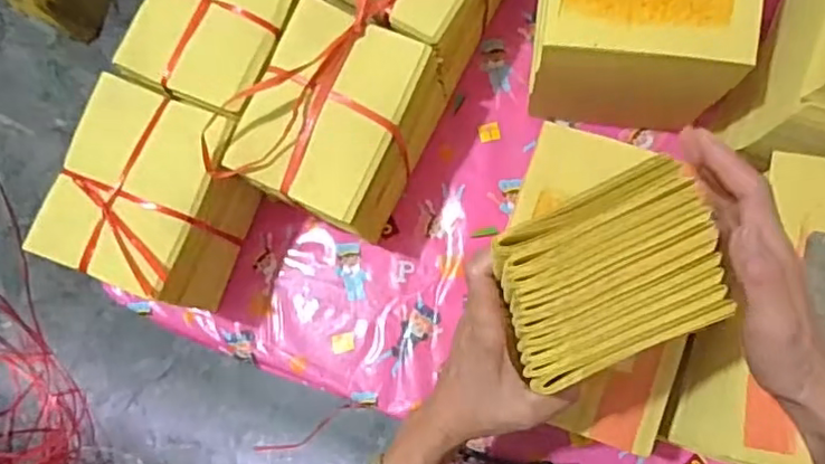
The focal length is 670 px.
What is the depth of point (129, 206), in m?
0.55
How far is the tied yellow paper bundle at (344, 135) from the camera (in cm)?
61.7
